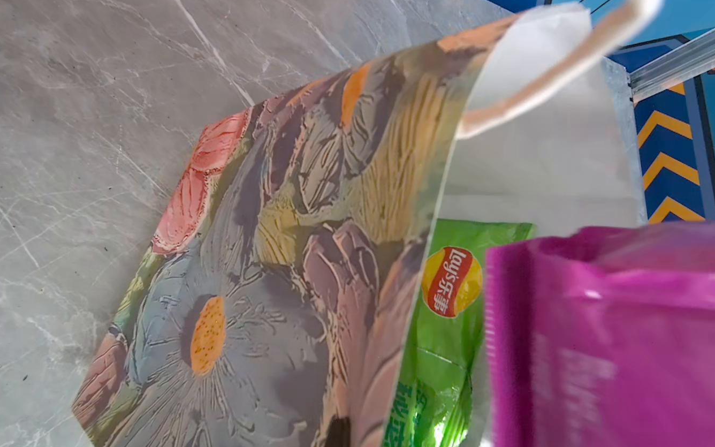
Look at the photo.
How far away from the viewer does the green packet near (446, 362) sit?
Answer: 19.4 centimeters.
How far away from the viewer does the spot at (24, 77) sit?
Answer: 29.1 centimeters.
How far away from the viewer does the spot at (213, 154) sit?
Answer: 23.6 centimeters.
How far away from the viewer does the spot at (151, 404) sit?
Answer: 16.9 centimeters.
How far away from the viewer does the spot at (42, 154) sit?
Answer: 28.7 centimeters.
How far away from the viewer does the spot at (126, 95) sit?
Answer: 32.1 centimeters.
